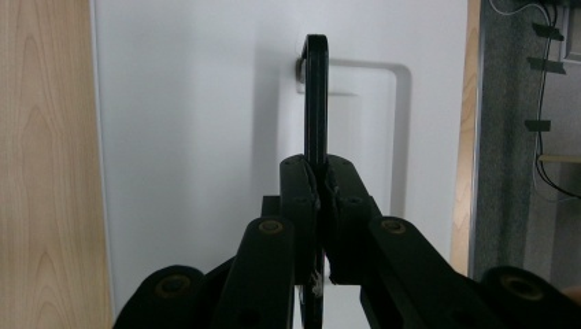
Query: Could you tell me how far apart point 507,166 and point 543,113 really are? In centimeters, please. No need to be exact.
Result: About 29 cm
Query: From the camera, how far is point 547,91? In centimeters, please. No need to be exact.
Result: About 125 cm
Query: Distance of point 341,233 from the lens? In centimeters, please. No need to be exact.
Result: About 8 cm
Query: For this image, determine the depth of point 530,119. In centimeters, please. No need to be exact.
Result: About 124 cm
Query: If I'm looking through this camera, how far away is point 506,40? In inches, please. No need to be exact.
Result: About 46 in
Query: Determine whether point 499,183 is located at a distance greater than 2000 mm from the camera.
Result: No
